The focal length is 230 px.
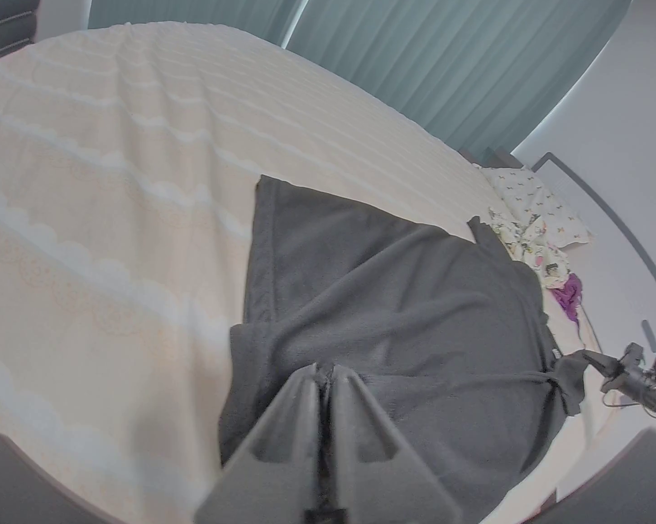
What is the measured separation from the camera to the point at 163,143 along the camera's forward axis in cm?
16.2

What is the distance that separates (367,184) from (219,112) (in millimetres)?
210

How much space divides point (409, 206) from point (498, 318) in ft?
0.655

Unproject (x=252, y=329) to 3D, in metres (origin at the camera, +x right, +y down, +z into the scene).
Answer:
(-0.038, 0.034, 0.112)

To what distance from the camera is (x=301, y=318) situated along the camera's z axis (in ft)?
0.425

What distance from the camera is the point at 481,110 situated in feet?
4.274

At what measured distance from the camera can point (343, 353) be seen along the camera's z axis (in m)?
0.134

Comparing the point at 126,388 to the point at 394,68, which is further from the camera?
the point at 394,68

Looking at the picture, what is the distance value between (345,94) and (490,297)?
2.365 ft

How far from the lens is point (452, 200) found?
0.489 metres

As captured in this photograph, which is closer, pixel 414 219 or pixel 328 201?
pixel 328 201

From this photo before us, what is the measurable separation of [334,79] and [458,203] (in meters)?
0.734

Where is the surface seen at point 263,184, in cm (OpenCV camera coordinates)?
(-5.4, -6.4, 18.6)

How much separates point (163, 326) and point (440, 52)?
178.2 cm

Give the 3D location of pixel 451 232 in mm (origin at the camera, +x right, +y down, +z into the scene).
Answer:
(206, -47, 363)

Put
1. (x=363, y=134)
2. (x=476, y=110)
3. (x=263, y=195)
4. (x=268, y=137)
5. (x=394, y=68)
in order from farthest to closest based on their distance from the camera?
(x=476, y=110) → (x=394, y=68) → (x=363, y=134) → (x=268, y=137) → (x=263, y=195)

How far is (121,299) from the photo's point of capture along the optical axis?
94 mm

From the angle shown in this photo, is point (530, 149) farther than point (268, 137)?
Yes

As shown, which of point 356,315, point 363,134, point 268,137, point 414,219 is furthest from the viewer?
point 363,134

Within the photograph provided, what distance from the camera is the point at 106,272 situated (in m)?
0.096

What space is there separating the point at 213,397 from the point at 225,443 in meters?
0.022

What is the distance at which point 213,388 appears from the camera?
96mm

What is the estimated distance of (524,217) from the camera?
0.948 metres
